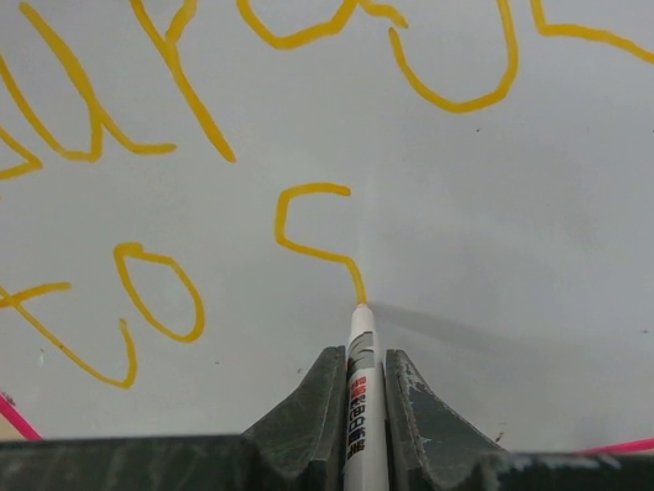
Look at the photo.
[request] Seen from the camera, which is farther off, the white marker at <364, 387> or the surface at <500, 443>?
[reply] the surface at <500, 443>
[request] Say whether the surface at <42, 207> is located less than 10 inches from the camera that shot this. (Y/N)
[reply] Y
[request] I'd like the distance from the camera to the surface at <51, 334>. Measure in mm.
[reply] 206 millimetres
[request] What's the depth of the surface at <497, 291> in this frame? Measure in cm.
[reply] 18.3 centimetres
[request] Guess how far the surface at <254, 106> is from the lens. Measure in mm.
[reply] 158 millimetres
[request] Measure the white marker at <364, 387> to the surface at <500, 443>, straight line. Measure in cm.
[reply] 13.6 centimetres
